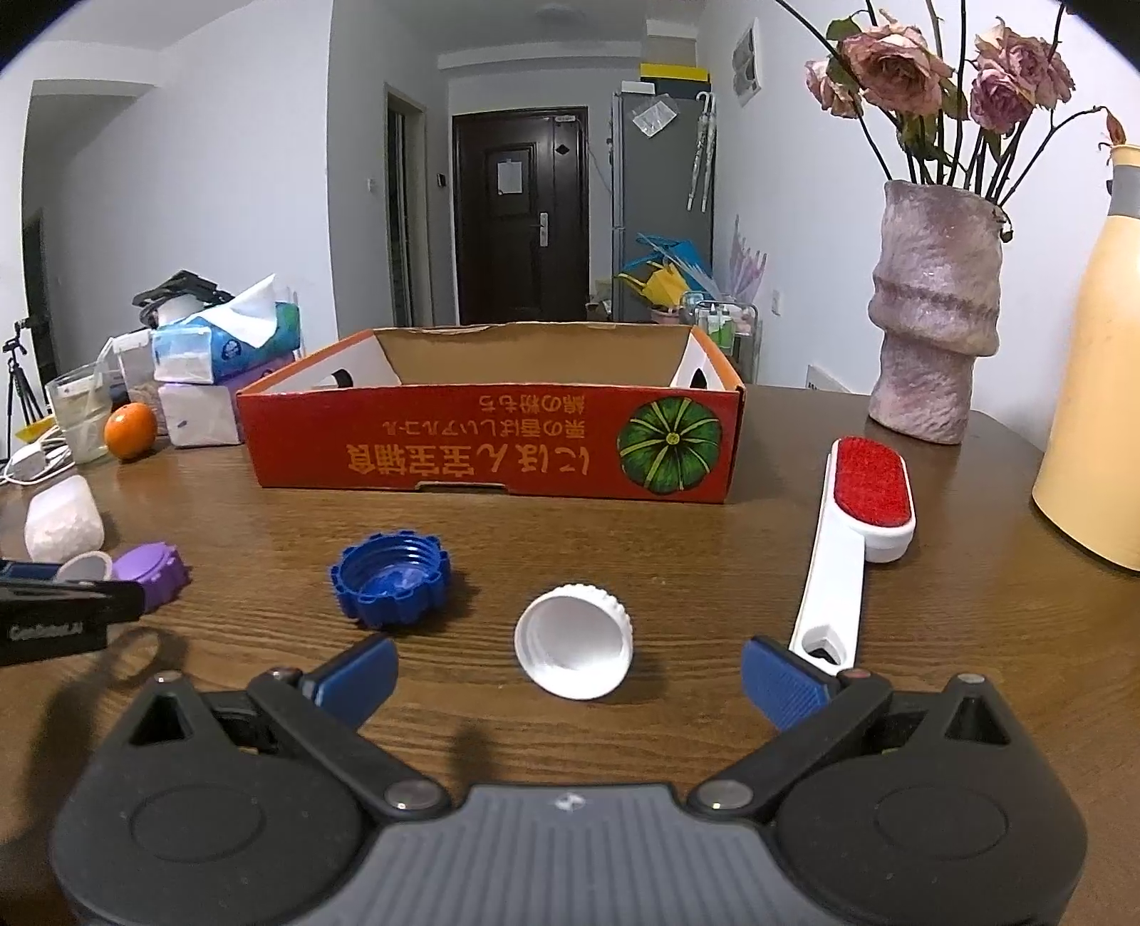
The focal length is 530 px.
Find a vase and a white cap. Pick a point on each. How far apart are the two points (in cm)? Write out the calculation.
Vase: at (934, 314), depth ≈ 35.6 cm
White cap: at (574, 642), depth ≈ 18.2 cm
Difference in the image plane ≈ 38.0 cm
Depth difference = 35.6 − 18.2 = 17.4 cm
Distance = √(difference in the image plane² + depth difference²) = √(38.0² + 17.4²) = 41.8 cm
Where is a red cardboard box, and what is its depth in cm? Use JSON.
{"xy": [492, 456], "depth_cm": 30.8}
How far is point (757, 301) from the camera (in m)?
1.824
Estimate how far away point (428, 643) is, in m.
0.210
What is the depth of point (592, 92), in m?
3.414
